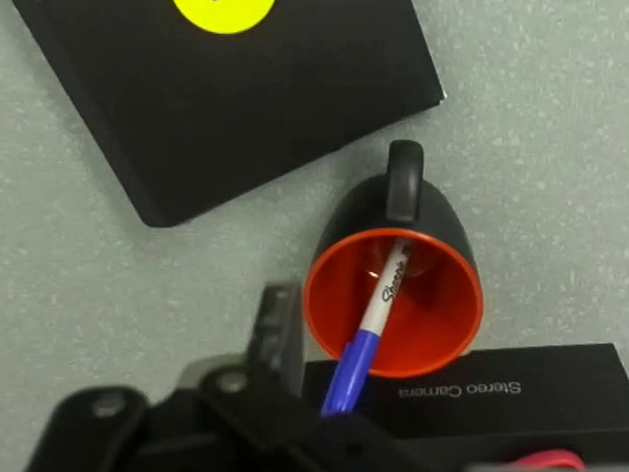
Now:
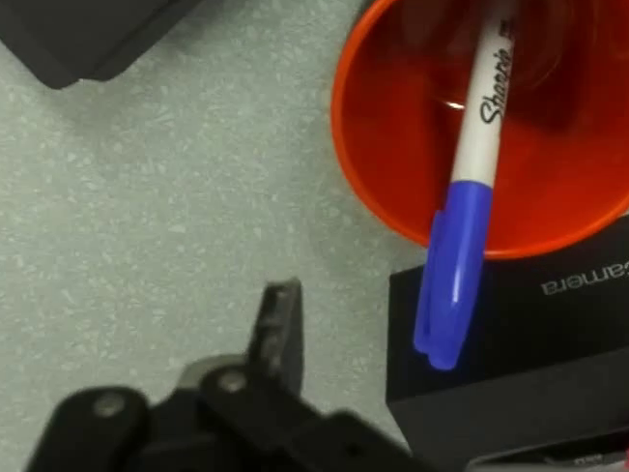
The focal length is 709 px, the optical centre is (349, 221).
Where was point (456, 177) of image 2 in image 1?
[362, 327]
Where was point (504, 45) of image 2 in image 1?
[403, 259]
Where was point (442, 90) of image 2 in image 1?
[365, 263]
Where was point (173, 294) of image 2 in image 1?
[155, 343]
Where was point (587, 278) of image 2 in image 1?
[426, 391]
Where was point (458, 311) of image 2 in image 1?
[349, 399]
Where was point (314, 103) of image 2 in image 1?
[286, 249]
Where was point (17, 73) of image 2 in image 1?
[102, 187]
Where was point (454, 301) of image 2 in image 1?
[348, 393]
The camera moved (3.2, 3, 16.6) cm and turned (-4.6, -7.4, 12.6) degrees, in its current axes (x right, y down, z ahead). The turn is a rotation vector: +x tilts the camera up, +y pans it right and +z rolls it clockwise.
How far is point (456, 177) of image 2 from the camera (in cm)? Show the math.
Same point in image 1: (362, 327)
Lens distortion: small
Without the rotation = (362, 327) rotated by (4.6, 7.4, -12.6) degrees = (470, 255)
Shift in y = 255 - 177 = 78 px
Pixels from centre = 255 - 221 = 34 px
Depth = (focal length * move down - pixels from centre * move ahead) / shift = (709 * 3 - 34 * 16.6) / 78 = (2127 - 564.4) / 78 = 1562.6 / 78 = 20.0 cm
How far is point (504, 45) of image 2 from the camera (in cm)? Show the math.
Same point in image 1: (403, 259)
Lens distortion: small
Without the rotation = (403, 259) rotated by (4.6, 7.4, -12.6) degrees = (497, 179)
Shift in y = 179 - 45 = 134 px
Pixels from centre = 179 - 221 = -42 px
Depth = (focal length * move down - pixels from centre * move ahead) / shift = (709 * 3 - (-42) * 16.6) / 134 = (2127 - (-697.2)) / 134 = 2824.2 / 134 = 21.1 cm
